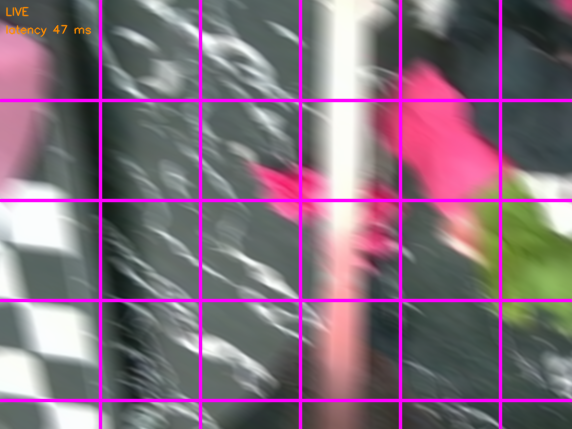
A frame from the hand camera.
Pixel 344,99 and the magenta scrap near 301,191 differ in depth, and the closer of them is pixel 344,99.
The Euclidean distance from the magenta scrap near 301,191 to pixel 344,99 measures 6.0 inches.
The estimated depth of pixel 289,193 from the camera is 12.0 inches.
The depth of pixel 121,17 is 12.0 inches.
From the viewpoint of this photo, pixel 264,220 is 13.1 inches away.
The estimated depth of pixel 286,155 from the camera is 12.4 inches.
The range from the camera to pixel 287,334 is 14.1 inches.
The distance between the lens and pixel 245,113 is 12.2 inches.
